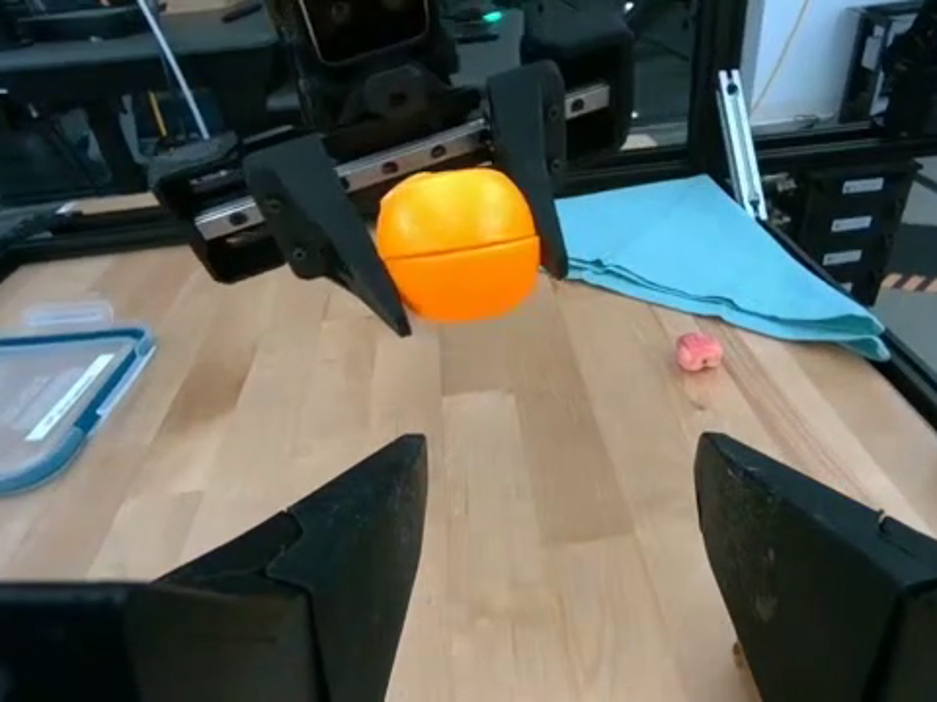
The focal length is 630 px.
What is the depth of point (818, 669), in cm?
7.1
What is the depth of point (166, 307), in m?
0.548
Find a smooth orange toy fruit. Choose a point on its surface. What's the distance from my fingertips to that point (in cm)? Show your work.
Where the fingertips would meet: at (566, 467), depth ≈ 11.0 cm
Smooth orange toy fruit: at (455, 231), depth ≈ 19.1 cm
Ahead = object depth − fingertip depth = 19.1 − 11.0 = 8.1 cm
Right of the fingertips ≈ -2.6 cm
Down from the fingertips ≈ -5.7 cm
Distance = √(ahead² + right² + down²) = √(8.1² + (-2.6)² + (-5.7)²) = 10.2 cm
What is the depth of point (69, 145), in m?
2.975
